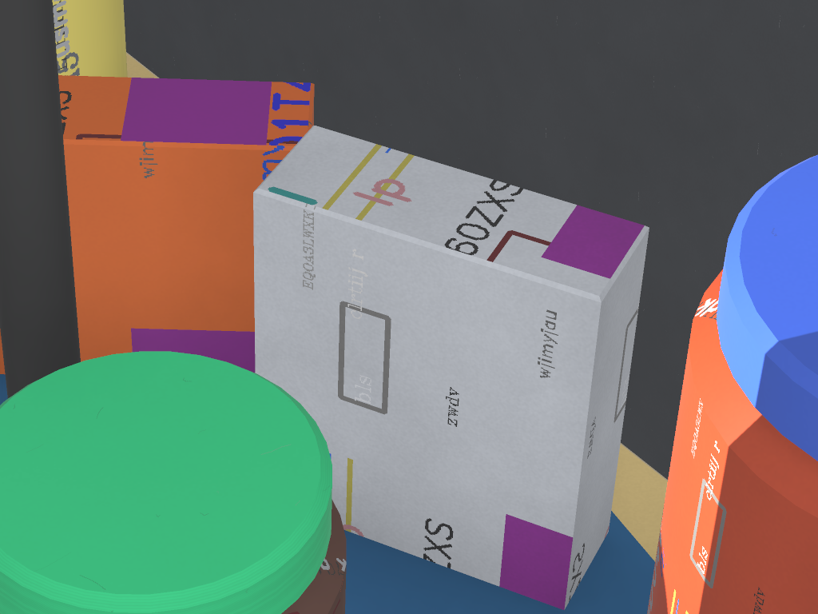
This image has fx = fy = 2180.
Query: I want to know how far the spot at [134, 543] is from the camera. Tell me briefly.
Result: Depth: 13.6 inches.
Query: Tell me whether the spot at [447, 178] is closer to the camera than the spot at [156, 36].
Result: yep
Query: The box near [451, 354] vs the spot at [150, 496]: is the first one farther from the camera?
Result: yep
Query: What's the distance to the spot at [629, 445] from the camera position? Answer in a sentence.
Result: I'd estimate 41.4 inches.
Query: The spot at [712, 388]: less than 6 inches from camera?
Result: nope
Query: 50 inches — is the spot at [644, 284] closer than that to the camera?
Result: yep
